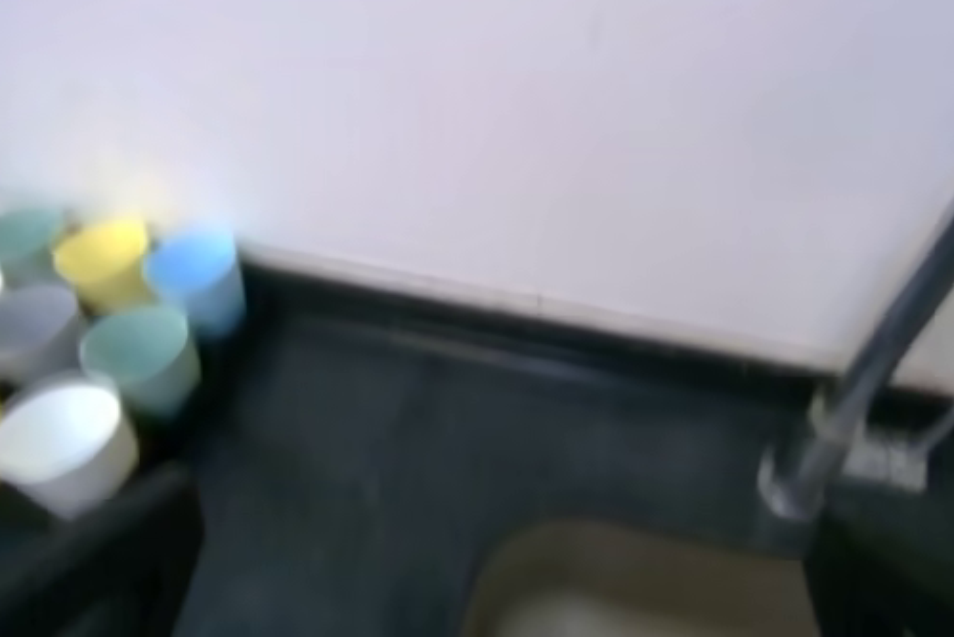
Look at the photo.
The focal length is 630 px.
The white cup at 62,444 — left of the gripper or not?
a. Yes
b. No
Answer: a
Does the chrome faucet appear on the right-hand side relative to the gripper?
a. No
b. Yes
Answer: b
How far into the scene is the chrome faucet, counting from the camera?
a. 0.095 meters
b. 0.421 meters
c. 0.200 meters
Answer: b
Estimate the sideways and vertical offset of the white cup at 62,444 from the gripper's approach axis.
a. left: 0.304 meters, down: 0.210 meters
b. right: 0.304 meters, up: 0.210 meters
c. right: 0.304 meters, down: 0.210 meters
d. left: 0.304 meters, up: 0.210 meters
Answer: a
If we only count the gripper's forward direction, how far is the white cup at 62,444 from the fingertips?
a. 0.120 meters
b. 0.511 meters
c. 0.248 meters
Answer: c
